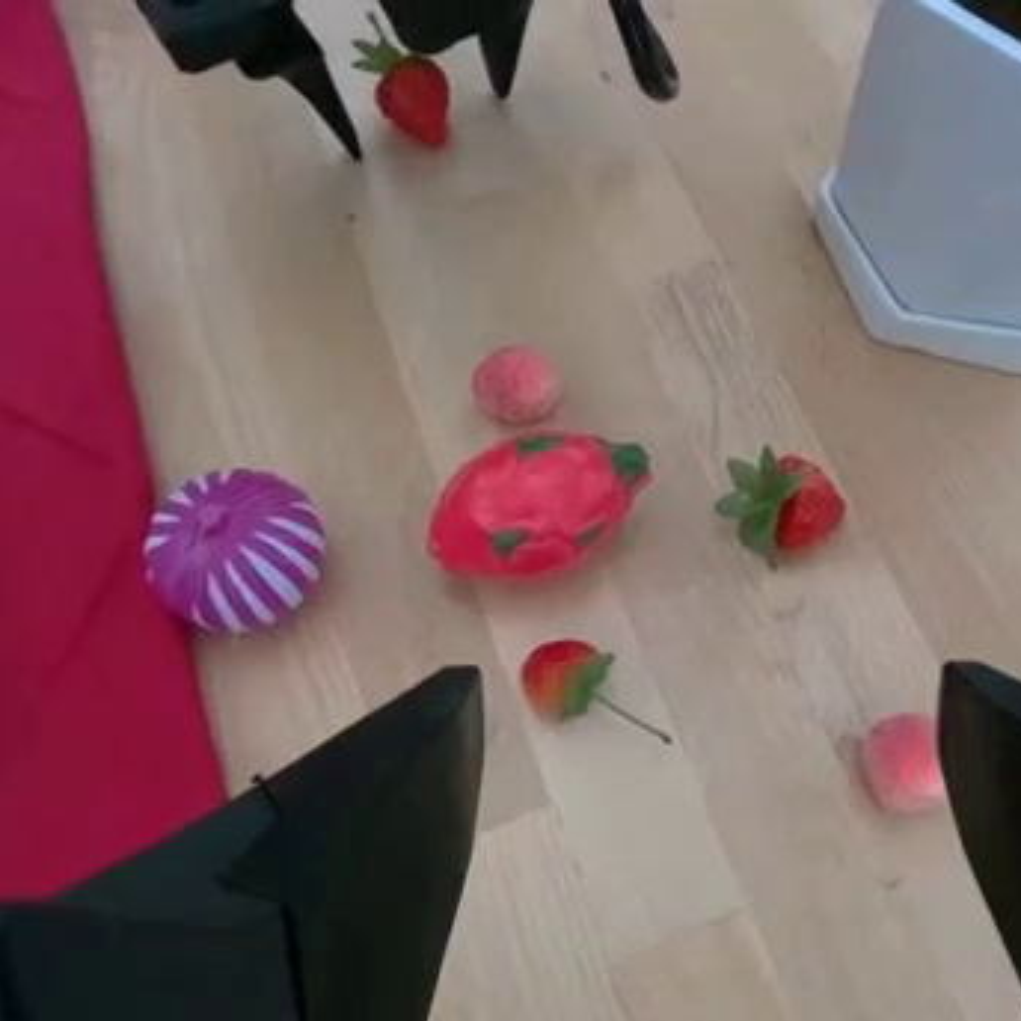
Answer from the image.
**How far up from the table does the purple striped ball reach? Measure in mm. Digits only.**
41

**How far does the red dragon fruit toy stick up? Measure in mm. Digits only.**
44

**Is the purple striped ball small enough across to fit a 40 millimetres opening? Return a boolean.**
false

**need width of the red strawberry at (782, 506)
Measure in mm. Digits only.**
40

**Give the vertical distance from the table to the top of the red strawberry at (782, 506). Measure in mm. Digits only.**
28

